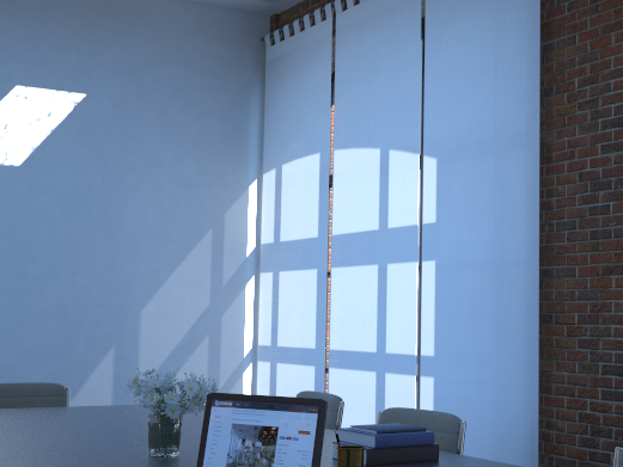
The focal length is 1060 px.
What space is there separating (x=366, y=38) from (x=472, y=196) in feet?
6.18

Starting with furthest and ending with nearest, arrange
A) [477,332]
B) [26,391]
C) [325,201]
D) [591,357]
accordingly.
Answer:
[325,201] → [477,332] → [26,391] → [591,357]

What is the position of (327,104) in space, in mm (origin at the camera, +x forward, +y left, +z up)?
(8336, -125, 1014)

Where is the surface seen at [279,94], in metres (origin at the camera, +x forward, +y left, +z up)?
(9.12, 0.27, 1.19)

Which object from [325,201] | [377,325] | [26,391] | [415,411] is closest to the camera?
[415,411]

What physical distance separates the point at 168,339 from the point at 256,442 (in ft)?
20.6

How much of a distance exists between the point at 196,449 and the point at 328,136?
15.2ft

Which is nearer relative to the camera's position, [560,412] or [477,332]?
[560,412]

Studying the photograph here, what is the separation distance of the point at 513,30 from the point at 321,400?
13.5 ft

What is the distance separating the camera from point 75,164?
869cm

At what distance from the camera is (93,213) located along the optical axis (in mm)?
8734

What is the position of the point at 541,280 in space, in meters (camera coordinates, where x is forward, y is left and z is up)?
(6.02, -1.32, -0.27)

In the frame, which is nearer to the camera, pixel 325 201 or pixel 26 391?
pixel 26 391

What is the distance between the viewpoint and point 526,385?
5.96 metres

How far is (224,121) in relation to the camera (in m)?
9.30

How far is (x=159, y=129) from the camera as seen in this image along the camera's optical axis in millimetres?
9027

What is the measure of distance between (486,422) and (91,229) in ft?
12.7

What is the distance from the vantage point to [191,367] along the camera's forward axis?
356 inches

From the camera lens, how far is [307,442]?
2664 mm

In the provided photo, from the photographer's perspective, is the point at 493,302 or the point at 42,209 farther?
the point at 42,209

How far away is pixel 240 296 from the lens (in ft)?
30.4

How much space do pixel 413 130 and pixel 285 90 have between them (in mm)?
2108

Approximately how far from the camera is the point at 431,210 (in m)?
6.94
